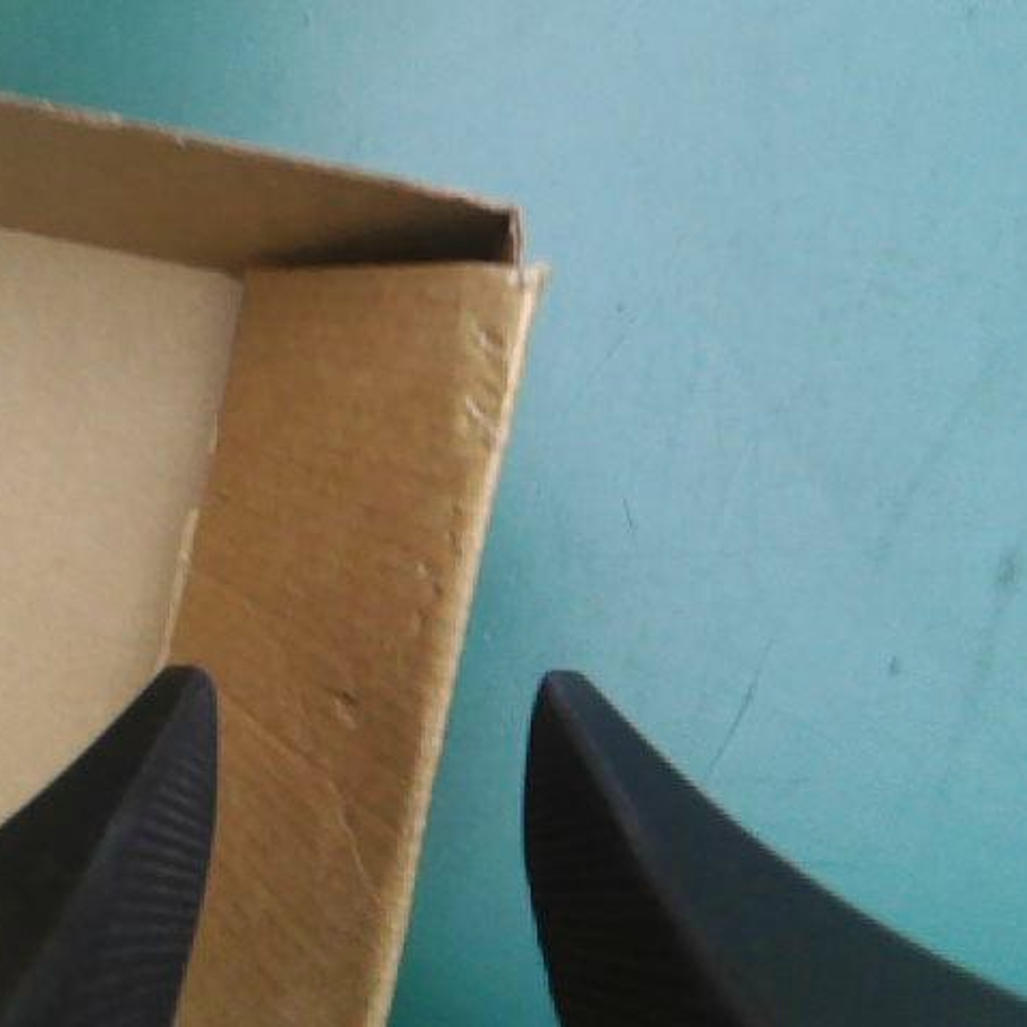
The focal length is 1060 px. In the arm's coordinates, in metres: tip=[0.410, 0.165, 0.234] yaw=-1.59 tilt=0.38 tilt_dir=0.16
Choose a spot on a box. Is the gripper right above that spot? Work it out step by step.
Box: at (65, 402)
Going straight down, the gripper lands at: (389, 662)
Gap right in the picture: about -0.088 m
Gap up in the picture: about 0.047 m
Picture right, in the arm's axes = (cos(yaw), sin(yaw)) = (cos(-1.59), sin(-1.59)) = (-0.019, -1.000)
Picture up, in the arm's axes = (-sin(yaw), cos(yaw)) = (1.000, -0.019)
Move = gap right * picture right + gap up * picture up = -0.088 * (-0.019, -1.000) + 0.047 * (1.000, -0.019) = (0.049, 0.087) m
Target = tip + move = (0.410, 0.165) + (0.049, 0.087) = (0.459, 0.252) m
Length of the move = sqrt(0.049^2 + 0.087^2) = 0.100 m
Lined up (within 0.02 m)? 0.100 >= 0.02, so no
